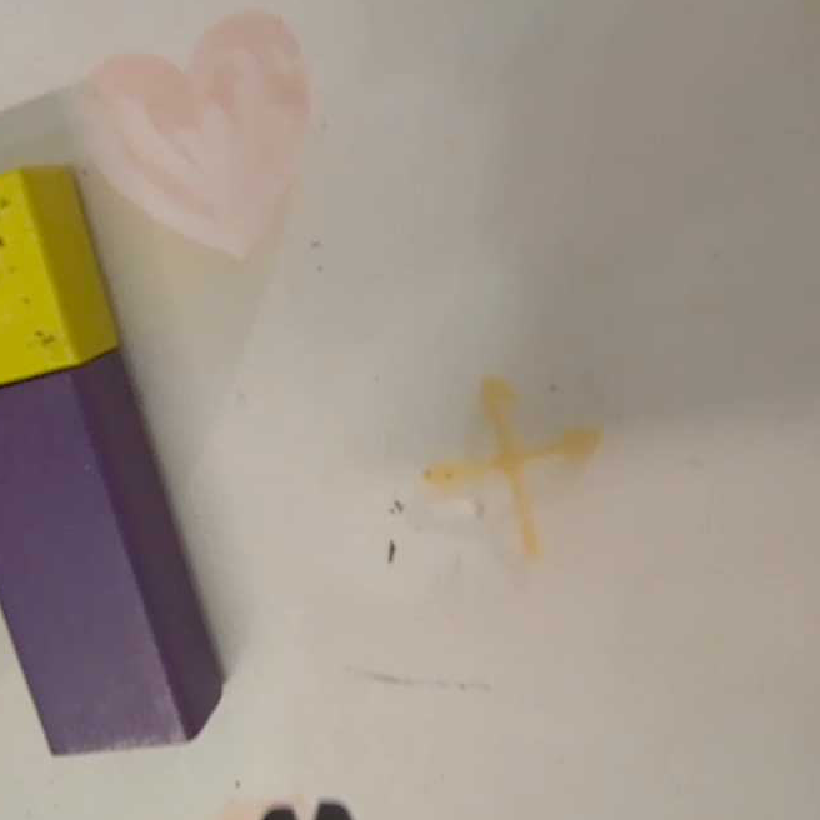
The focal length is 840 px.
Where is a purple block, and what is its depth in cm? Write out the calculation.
Pixel: (53, 456)
Endpoints: (26, 381), (151, 744)
Apparent size = √((151 - 26)² + (744 - 381)²) = 384 px
Real size ≈ 6.0 cm
Distance = focal length × real size / apparent size = 840 × 6.0 / 384 = 13.1 cm
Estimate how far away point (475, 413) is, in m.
0.128
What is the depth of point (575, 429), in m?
0.124
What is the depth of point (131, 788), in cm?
16.4
